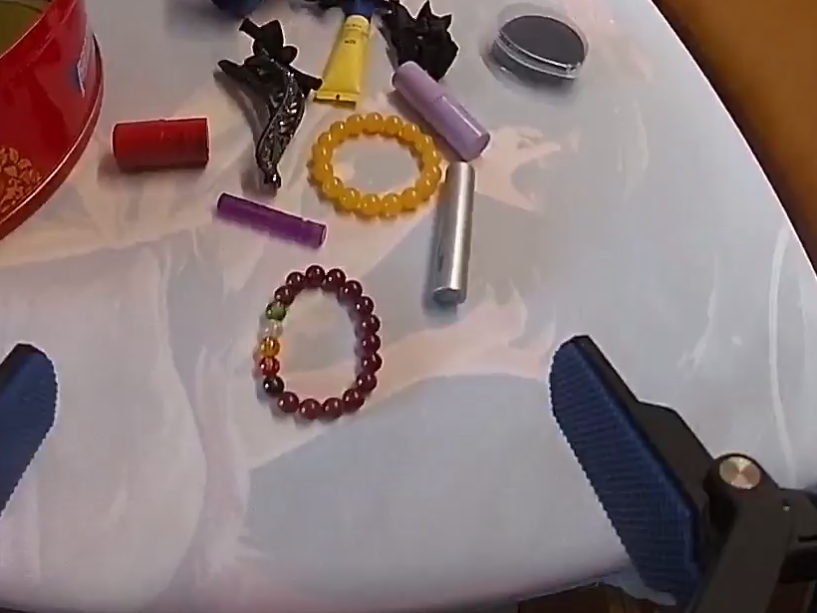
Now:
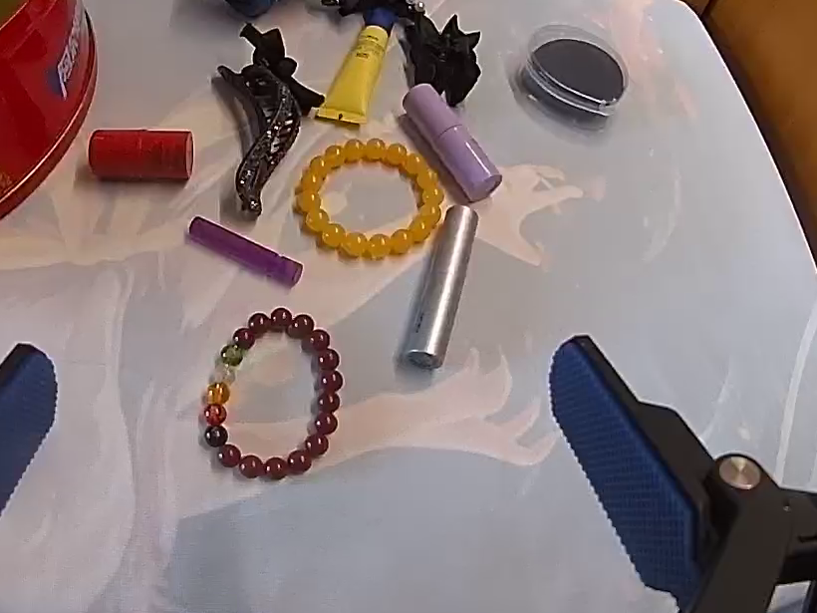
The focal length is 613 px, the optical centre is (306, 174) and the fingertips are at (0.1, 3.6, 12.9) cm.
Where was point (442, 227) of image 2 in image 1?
[444, 184]
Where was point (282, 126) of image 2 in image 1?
[290, 107]
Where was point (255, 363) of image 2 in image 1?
[297, 317]
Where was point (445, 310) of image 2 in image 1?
[459, 253]
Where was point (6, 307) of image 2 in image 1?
[49, 295]
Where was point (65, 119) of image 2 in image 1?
[82, 117]
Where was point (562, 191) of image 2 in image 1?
[543, 147]
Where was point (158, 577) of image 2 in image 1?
[240, 526]
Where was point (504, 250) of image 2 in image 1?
[501, 200]
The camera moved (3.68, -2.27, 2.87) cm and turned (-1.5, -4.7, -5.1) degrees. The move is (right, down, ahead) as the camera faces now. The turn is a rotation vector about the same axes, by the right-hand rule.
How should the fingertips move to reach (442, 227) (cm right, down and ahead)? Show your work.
Match in image 1: (444, 184)
Lens distortion: small
Without the rotation = (444, 184) rotated by (1.5, 4.7, 5.1) degrees = (497, 183)
Parallax in x = 497 - 442 = 55 px
Pixels from centre = 497 - 306 = 191 px
Depth = (focal length * move right - pixels from centre * move ahead) / parallax = (613 * 3.68 - 191 * 2.87) / 55 = (2255.84 - 548.17) / 55 = 1707.67 / 55 = 31.0 cm
Right of the camera ≈ 7.1 cm
Down from the camera ≈ 2.8 cm
Offset = (right, down, depth) - fingertips = (7.1, 2.8, 31.0) - (0.1, 3.6, 12.9) = (7.0, -0.8, 18.1) cm
Between the fingers? no
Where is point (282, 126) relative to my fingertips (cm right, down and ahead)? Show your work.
Match in image 1: (290, 107)
Lens distortion: small
Without the rotation = (290, 107) rotated by (1.5, 4.7, 5.1) degrees = (347, 92)
Parallax in x = 347 - 282 = 65 px
Pixels from centre = 347 - 306 = 41 px
Depth = (focal length * move right - pixels from centre * move ahead) / parallax = (613 * 3.68 - 41 * 2.87) / 65 = (2255.84 - 117.67) / 65 = 2138.17 / 65 = 32.9 cm
Right of the camera = (x - centre x) * depth / focal length = (282 - 306) * 32.9 / 613 = -1.3 cm
Down from the camera = (y - centre y) * depth / focal length = (126 - 174) * 32.9 / 613 = -2.6 cm
Offset = (right, down, depth) - fingertips = (-1.3, -2.6, 32.9) - (0.1, 3.6, 12.9) = (-1.4, -6.2, 20.0) cm
Between the fingers? no
